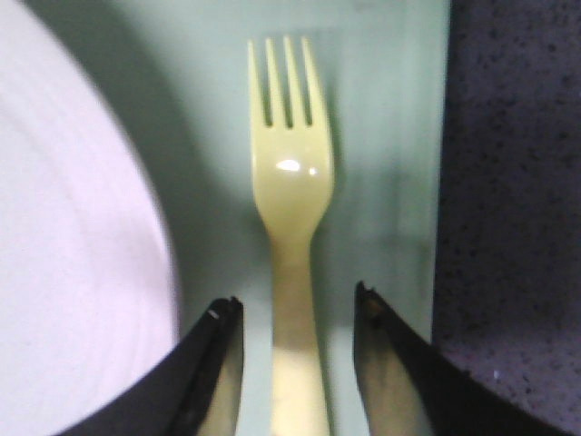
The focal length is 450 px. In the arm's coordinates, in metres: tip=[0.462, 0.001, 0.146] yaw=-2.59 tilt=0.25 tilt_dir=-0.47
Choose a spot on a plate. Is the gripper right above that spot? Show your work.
Plate: pixel (87, 294)
Spot straight below the gripper: (307, 300)
Gap right in the image ~ -0.073 m
Gap up in the image ~ 0.000 m
Image right, in the arm's axes = (cos(yaw), sin(yaw)) = (cos(-2.59), sin(-2.59)) = (-0.852, -0.524)
Image up, in the arm's axes = (-sin(yaw), cos(yaw)) = (0.524, -0.852)
Move = gap right * image right + gap up * image up = -0.073 * (-0.852, -0.524) + 0.000 * (0.524, -0.852) = (0.062, 0.038) m
Goal = tip + move = (0.462, 0.001) + (0.062, 0.038) = (0.524, 0.039) m
Length of the move = sqrt(0.062**2 + 0.038**2) = 0.073 m
Lined up (within 0.02 m)? 0.073 >= 0.02, so no
